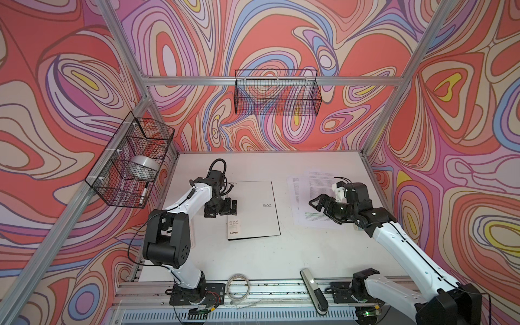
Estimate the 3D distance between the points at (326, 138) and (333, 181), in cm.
28.5
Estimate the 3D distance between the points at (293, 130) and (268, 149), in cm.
20.5
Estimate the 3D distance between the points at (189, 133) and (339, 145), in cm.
92.5
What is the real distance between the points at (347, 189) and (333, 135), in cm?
64.1
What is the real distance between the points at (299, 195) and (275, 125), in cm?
42.3
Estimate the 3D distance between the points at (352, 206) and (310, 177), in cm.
46.7
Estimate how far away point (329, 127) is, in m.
1.153
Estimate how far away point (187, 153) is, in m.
1.267
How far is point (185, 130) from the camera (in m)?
1.148
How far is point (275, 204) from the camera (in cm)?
99.9
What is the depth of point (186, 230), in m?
0.482
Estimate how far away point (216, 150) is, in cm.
126.6
